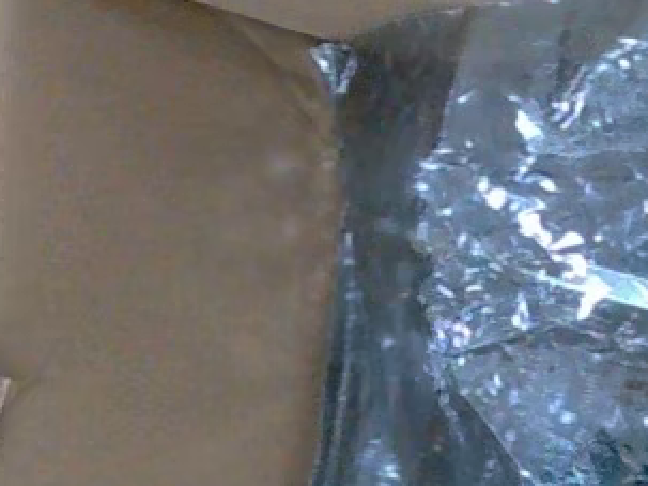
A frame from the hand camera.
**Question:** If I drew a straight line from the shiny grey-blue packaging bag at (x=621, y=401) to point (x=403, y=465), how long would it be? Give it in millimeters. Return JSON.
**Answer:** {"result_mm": 79}

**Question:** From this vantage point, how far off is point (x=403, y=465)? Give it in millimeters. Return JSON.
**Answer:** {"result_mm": 237}

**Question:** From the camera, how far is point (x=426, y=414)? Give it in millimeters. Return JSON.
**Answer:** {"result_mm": 230}

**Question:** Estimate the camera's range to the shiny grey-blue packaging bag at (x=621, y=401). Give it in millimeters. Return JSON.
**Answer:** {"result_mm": 177}

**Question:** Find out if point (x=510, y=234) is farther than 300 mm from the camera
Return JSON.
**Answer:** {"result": false}

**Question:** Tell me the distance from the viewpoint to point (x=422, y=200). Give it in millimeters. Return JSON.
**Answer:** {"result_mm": 230}

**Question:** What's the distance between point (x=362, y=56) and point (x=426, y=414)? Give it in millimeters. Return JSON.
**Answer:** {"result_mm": 107}

